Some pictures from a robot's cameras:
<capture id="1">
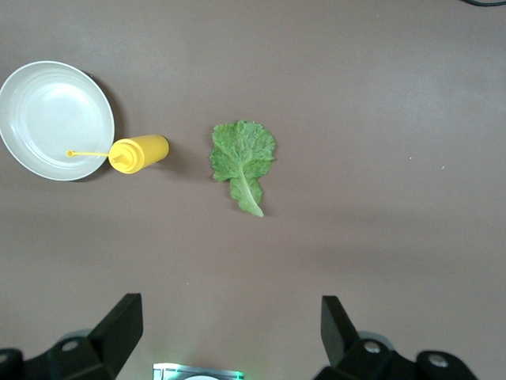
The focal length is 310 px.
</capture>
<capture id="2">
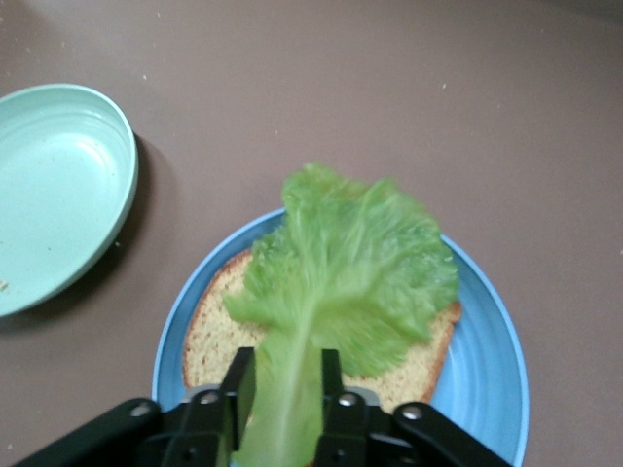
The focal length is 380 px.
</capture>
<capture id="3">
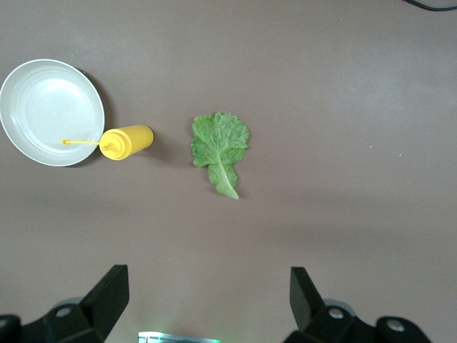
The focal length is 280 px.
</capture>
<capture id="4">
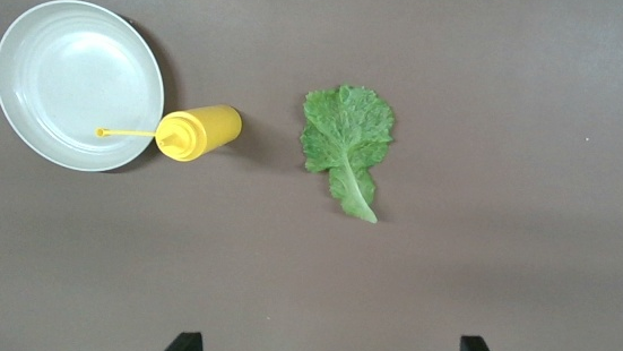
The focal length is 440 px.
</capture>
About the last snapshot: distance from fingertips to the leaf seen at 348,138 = 39.1cm.
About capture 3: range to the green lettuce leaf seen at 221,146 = 53.8cm.
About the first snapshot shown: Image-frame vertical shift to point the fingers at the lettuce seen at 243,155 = Up.
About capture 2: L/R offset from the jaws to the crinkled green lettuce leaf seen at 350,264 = Right by 3.0cm.
